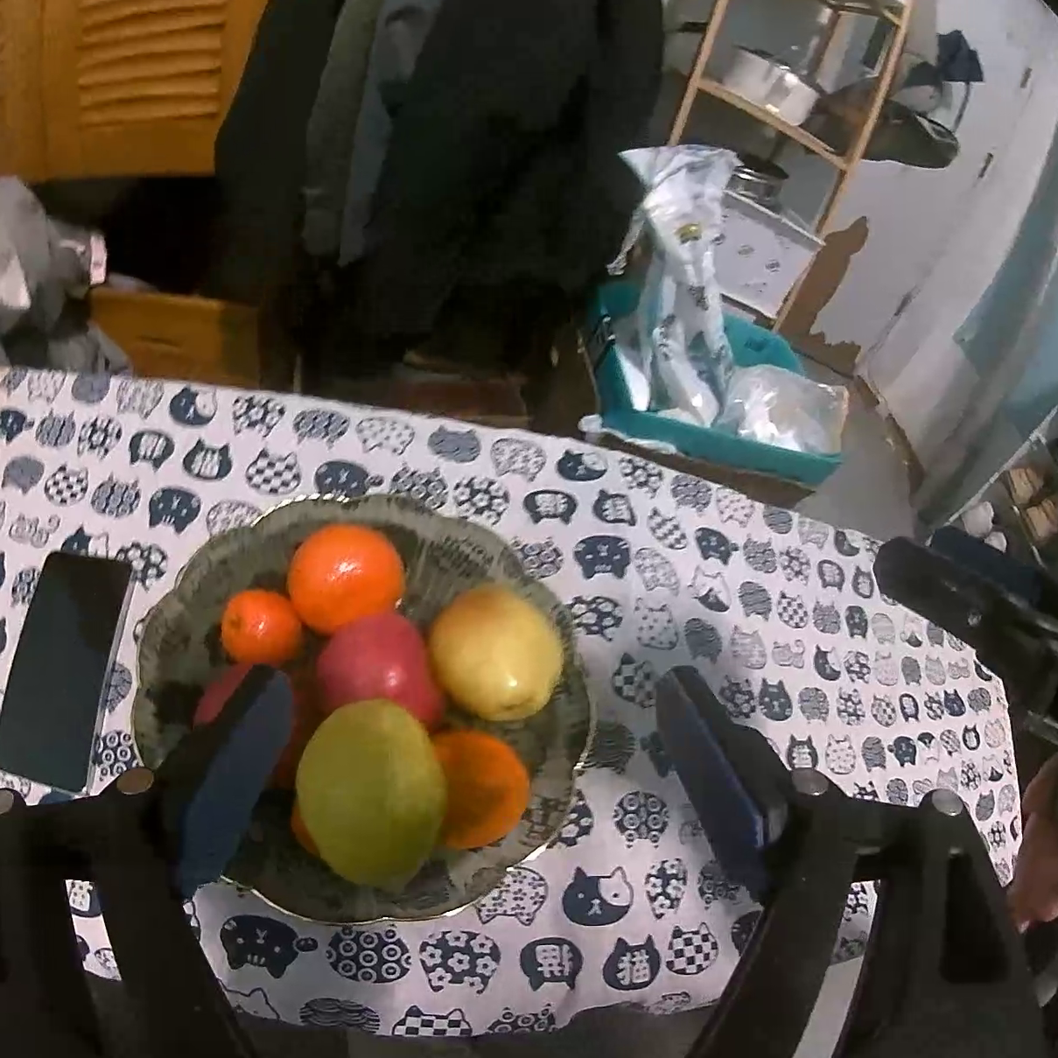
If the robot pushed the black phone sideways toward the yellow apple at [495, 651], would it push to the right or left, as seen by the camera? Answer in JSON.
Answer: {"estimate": "right"}
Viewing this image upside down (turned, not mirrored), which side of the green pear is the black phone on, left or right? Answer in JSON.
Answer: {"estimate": "right"}
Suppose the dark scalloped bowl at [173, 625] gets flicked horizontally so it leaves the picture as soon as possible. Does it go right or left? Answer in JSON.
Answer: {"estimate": "left"}
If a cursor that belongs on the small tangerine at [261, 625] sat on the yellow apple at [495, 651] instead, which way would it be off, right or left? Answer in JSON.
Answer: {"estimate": "right"}
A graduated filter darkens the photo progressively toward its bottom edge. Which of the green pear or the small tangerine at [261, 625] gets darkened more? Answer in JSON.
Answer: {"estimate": "the green pear"}
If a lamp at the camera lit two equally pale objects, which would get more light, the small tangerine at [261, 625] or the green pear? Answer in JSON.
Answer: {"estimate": "the green pear"}
